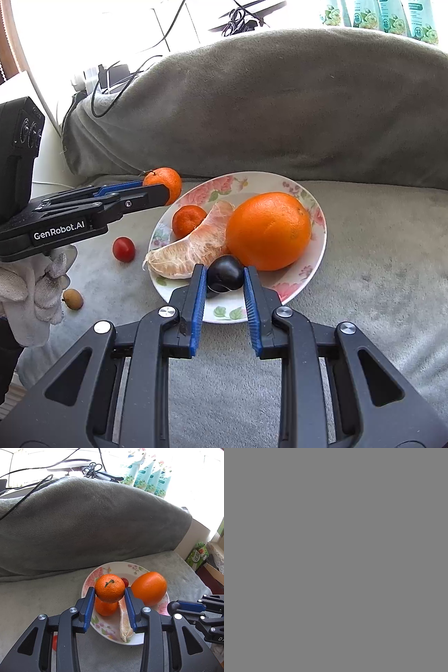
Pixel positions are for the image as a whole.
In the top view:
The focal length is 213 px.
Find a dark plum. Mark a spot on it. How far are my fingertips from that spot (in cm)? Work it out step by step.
Where the fingertips would meet: pixel (224, 276), depth ≈ 12.9 cm
Dark plum: pixel (226, 276), depth ≈ 11.5 cm
Forward = object depth - fingertip depth = 11.5 - 12.9 = -1.4 cm
Right of the fingertips ≈ 0.1 cm
Down from the fingertips ≈ -0.4 cm
Straight-line distance = sqrt(forward^2 + right^2 + down^2) = sqrt((-1.4)^2 + 0.1^2 + (-0.4)^2) = 1.5 cm
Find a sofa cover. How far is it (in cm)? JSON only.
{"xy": [393, 276], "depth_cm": 14.4}
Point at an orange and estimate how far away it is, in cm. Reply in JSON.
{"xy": [268, 230], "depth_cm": 14.8}
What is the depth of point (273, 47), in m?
0.156
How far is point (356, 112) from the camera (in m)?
0.173
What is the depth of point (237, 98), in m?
0.208
